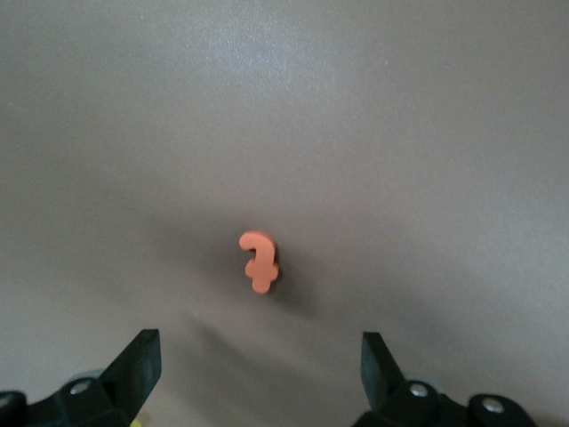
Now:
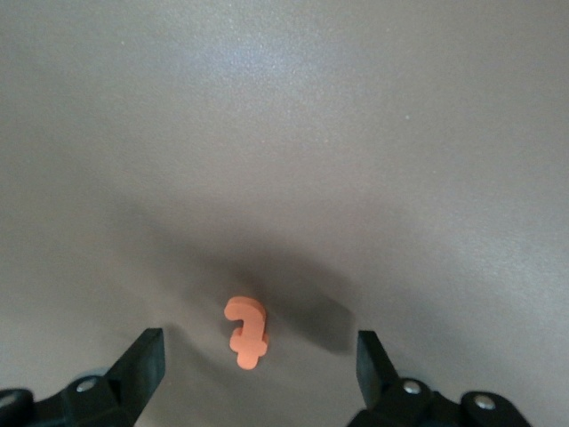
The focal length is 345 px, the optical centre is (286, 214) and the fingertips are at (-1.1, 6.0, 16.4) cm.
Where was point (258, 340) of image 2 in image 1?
[269, 266]
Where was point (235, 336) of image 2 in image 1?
[249, 264]
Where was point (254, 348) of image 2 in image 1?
[266, 273]
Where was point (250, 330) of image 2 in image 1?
[262, 257]
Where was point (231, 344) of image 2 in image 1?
[246, 272]
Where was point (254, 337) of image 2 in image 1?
[266, 263]
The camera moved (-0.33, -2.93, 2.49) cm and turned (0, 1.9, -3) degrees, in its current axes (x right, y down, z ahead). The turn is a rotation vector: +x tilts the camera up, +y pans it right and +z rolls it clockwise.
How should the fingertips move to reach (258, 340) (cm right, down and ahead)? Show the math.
Same point in image 1: (269, 266)
Lens distortion: small
Corrected for the turn = (269, 266) rotated by (0, -1.9, 3) degrees = (255, 265)
Disparity in y = 265 - 340 = -75 px
Pixels from centre = 265 - 214 = 51 px
Depth = (focal length * move down - pixels from centre * move ahead) / disparity = (345 * (-2.93) - 51 * 2.49) / (-75) = (-1010.85 - 126.99) / (-75) = -1137.84 / (-75) = 15.2 cm
Right of the camera = (x - centre x) * depth / focal length = (258 - 286) * 15.2 / 345 = -1.2 cm
Down from the camera = (y - centre y) * depth / focal length = (340 - 214) * 15.2 / 345 = 5.6 cm
From the fingertips = (right, down, depth) - fingertips = (-1.2, 5.6, 15.2) - (-1.1, 6.0, 16.4) = (-0.1, -0.4, -1.2) cm
Between the fingers? yes
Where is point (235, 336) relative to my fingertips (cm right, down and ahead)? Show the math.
Same point in image 1: (249, 264)
Lens distortion: small
Corrected for the turn = (249, 264) rotated by (0, -1.9, 3) degrees = (235, 262)
Disparity in y = 262 - 336 = -74 px
Pixels from centre = 262 - 214 = 48 px
Depth = (focal length * move down - pixels from centre * move ahead) / disparity = (345 * (-2.93) - 48 * 2.49) / (-74) = (-1010.85 - 119.52) / (-74) = -1130.37 / (-74) = 15.3 cm
Right of the camera = (x - centre x) * depth / focal length = (235 - 286) * 15.3 / 345 = -2.3 cm
Down from the camera = (y - centre y) * depth / focal length = (336 - 214) * 15.3 / 345 = 5.4 cm
From the fingertips = (right, down, depth) - fingertips = (-2.3, 5.4, 15.3) - (-1.1, 6.0, 16.4) = (-1.2, -0.6, -1.1) cm
Between the fingers? yes
